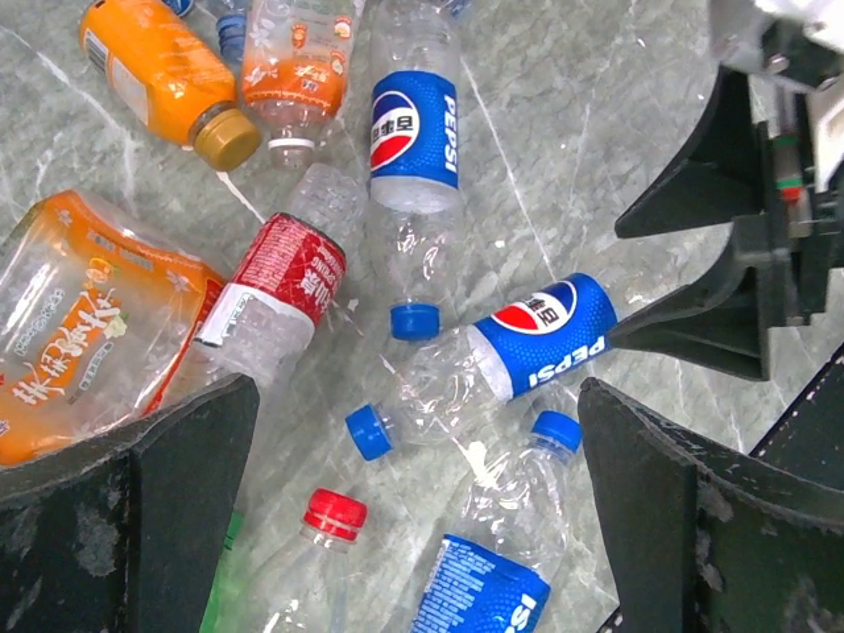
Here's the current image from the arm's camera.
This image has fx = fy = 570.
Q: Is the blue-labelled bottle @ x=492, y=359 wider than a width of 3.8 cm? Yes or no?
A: yes
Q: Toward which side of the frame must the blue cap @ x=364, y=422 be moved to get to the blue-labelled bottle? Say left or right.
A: right
